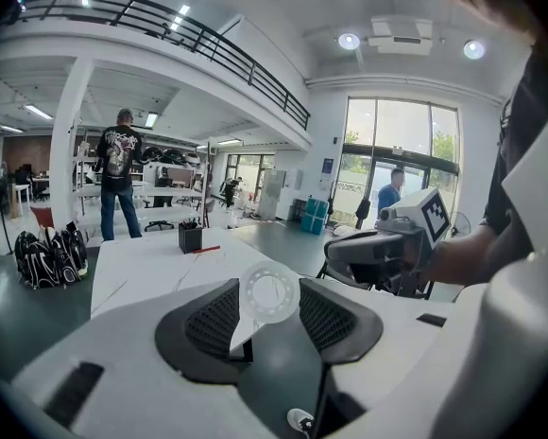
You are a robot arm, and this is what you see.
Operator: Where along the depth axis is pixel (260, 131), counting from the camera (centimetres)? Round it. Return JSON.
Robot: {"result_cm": 394}
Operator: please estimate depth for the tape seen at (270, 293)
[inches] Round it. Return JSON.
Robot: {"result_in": 18}
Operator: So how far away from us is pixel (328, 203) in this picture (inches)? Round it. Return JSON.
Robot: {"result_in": 141}
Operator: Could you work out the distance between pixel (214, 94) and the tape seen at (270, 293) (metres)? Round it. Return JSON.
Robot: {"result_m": 2.68}
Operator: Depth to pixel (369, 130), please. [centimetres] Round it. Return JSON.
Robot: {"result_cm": 347}
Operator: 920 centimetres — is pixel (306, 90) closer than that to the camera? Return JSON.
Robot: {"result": true}
